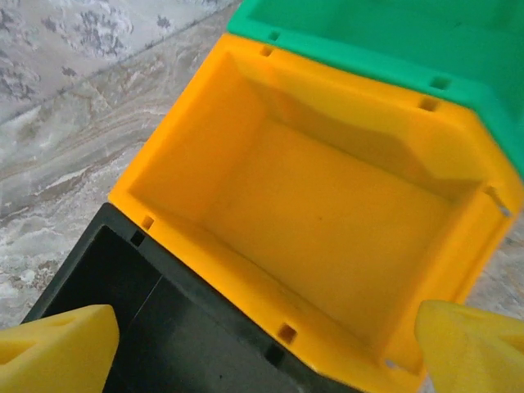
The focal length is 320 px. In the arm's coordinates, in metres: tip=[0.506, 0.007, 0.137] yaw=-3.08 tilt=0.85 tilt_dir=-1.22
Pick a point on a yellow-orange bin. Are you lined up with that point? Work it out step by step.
Yellow-orange bin: at (336, 198)
Spot straight below the gripper: (299, 317)
Offset right in the picture: about 0.014 m
Offset up in the picture: about 0.075 m
Picture right, in the arm's axes = (cos(yaw), sin(yaw)) = (cos(-3.08), sin(-3.08)) = (-0.998, -0.062)
Picture up, in the arm's axes = (-sin(yaw), cos(yaw)) = (0.062, -0.998)
Move = offset right * picture right + offset up * picture up = 0.014 * (-0.998, -0.062) + 0.075 * (0.062, -0.998) = (-0.009, -0.076) m
Goal = tip + move = (0.506, 0.007) + (-0.009, -0.076) = (0.497, -0.069) m
Distance to move = sqrt((-0.009)^2 + (-0.076)^2) = 0.077 m
Lined up (within 0.02 m)? 0.077 >= 0.02, so no
